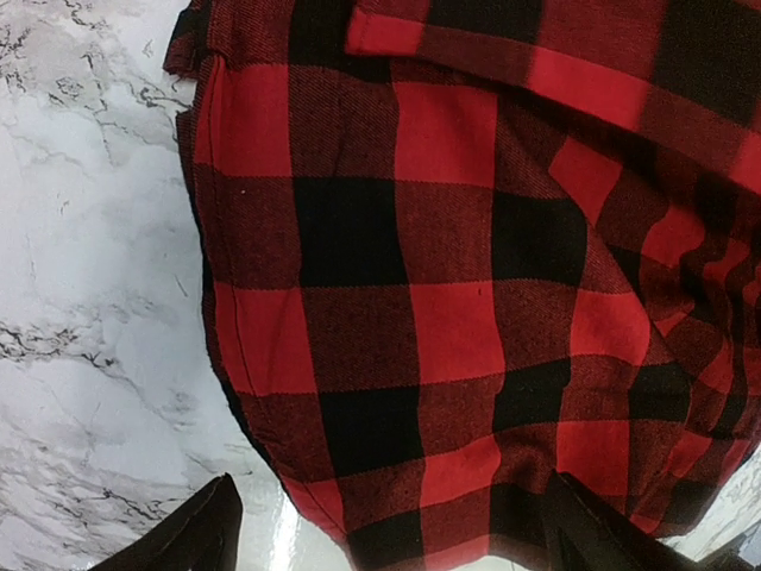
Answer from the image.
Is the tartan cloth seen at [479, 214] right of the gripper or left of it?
right

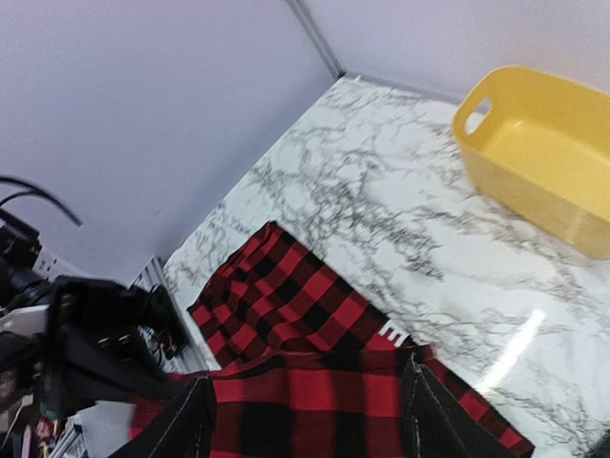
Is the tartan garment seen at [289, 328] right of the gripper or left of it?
left

